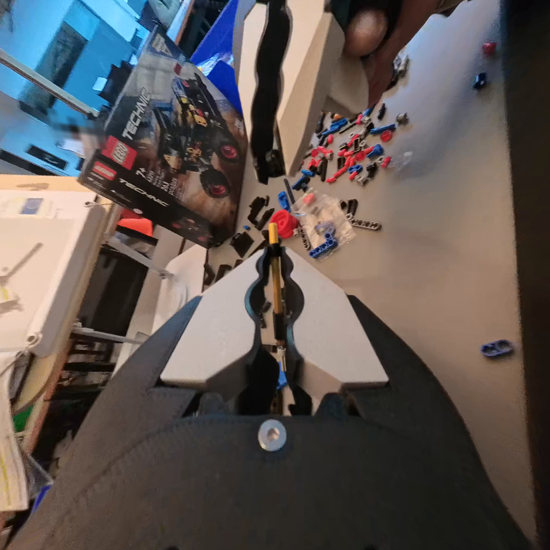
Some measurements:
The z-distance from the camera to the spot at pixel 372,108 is 26.3 cm.
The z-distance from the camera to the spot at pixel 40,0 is 426.2 cm.
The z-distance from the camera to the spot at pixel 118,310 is 129.4 cm.
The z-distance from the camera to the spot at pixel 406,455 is 4.6 cm.
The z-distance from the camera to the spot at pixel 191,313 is 8.6 cm.
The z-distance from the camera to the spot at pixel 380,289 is 19.9 cm.
